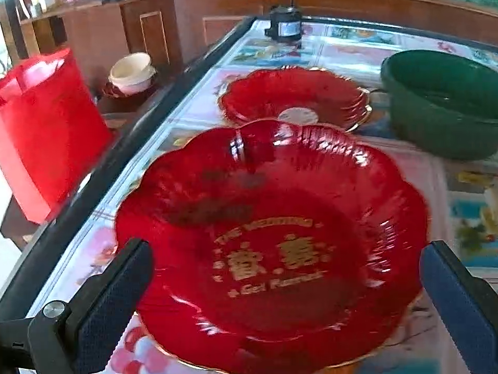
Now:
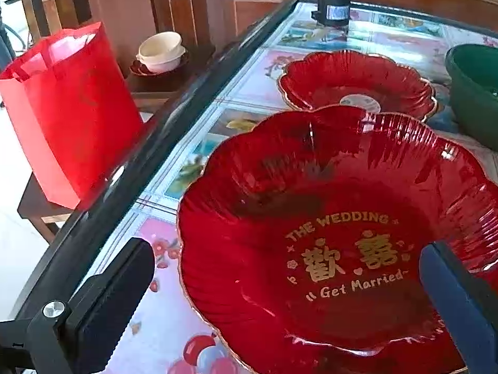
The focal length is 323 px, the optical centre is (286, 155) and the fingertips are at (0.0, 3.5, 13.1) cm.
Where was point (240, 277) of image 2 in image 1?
[170, 277]
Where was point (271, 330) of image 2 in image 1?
[197, 323]
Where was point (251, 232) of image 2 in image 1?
[182, 237]
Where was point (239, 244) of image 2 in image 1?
[171, 247]
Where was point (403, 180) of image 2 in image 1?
[325, 187]
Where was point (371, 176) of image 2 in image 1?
[295, 183]
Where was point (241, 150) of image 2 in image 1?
[174, 164]
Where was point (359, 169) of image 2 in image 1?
[283, 178]
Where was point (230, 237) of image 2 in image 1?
[163, 241]
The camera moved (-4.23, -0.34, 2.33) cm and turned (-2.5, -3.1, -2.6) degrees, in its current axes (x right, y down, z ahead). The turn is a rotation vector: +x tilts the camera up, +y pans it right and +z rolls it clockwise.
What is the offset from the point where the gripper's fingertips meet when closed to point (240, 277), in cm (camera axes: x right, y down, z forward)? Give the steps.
In image 1: (170, 277)
Lens distortion: too large to triangulate
Depth ≈ 17.5 cm
Right of the camera ≈ -2.6 cm
Down from the camera ≈ 7.0 cm
Offset = (right, down, depth) − fingertips = (-2.6, 7.0, 17.5) − (0.0, 3.5, 13.1) = (-2.6, 3.5, 4.4) cm
Would closing now pinch that exact spot? no
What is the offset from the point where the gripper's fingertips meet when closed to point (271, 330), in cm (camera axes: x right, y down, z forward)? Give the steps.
In image 1: (197, 323)
Lens distortion: too large to triangulate
Depth ≈ 15.2 cm
Right of the camera ≈ -0.8 cm
Down from the camera ≈ 9.2 cm
Offset = (right, down, depth) − fingertips = (-0.8, 9.2, 15.2) − (0.0, 3.5, 13.1) = (-0.8, 5.7, 2.1) cm
Would closing now pinch that exact spot? no
